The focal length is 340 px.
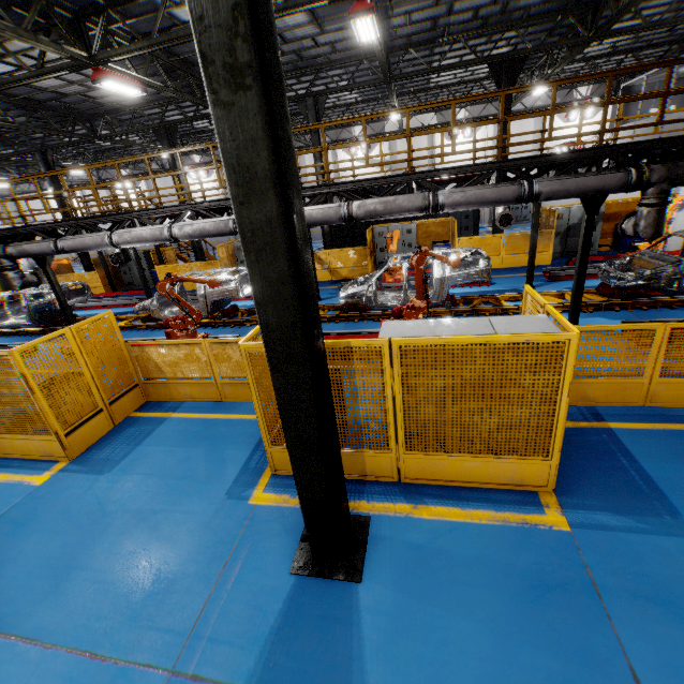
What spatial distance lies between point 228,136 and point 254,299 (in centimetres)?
116

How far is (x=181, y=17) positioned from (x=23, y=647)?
1429 cm

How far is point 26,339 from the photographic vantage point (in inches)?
556

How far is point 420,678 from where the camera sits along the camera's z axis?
296 centimetres

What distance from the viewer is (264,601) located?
12.1 ft

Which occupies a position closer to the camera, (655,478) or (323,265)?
(655,478)

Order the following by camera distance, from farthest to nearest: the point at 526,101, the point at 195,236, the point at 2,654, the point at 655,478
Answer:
the point at 526,101, the point at 195,236, the point at 655,478, the point at 2,654

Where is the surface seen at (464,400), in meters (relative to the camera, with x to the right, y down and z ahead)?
(1.58, 0.75, 4.42)

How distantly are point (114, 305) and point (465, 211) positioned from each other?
19.9 m

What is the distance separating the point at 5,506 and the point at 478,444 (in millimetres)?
7305

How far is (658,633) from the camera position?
3.05 metres

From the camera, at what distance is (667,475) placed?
4.53m

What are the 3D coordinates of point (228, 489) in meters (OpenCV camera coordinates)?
(-1.72, 2.25, 5.23)

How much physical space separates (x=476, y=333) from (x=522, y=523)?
2.37 m

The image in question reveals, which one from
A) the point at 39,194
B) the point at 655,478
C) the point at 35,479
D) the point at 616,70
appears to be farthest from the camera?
the point at 39,194

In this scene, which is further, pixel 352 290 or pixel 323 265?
pixel 323 265

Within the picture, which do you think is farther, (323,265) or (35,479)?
(323,265)

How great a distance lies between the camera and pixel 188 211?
967cm

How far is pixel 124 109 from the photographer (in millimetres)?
17129

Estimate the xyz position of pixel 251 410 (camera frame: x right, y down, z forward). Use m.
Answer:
(-1.90, 1.43, 7.19)

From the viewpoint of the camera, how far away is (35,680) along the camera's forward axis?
10.8 feet

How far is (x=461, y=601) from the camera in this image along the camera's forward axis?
3.46 meters

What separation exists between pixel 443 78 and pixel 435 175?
15961 millimetres
